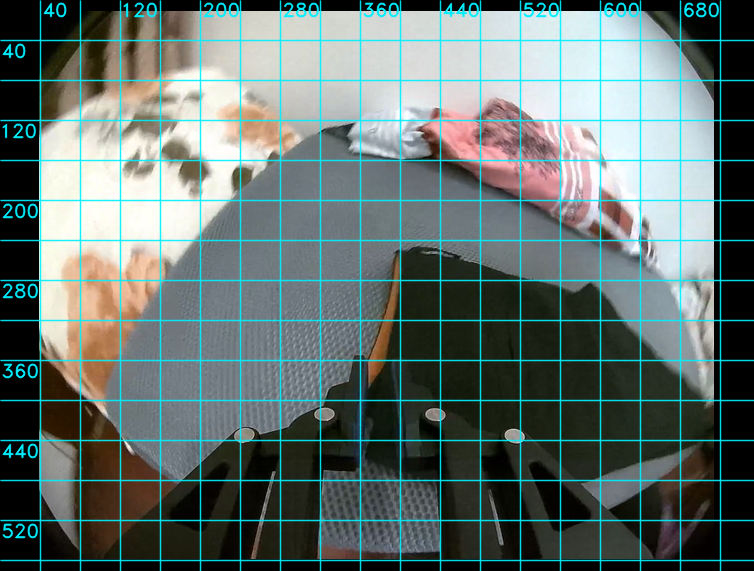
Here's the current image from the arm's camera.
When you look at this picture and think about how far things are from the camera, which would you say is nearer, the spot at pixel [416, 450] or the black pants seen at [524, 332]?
The spot at pixel [416, 450] is nearer the lens.

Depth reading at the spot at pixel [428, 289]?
The depth is 8.9 inches.

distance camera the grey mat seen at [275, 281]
The grey mat seen at [275, 281] sits about 8.9 inches away.

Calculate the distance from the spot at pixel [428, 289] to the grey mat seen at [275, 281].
Best guess: 5.4 inches.

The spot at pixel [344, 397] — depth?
3.5 inches.

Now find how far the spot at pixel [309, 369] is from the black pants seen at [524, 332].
Looks like 7.6 inches.

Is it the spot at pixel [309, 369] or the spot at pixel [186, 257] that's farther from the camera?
The spot at pixel [186, 257] is the farther one.

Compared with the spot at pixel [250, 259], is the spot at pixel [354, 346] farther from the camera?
no

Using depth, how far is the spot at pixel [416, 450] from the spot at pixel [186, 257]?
My estimate is 11.1 inches.

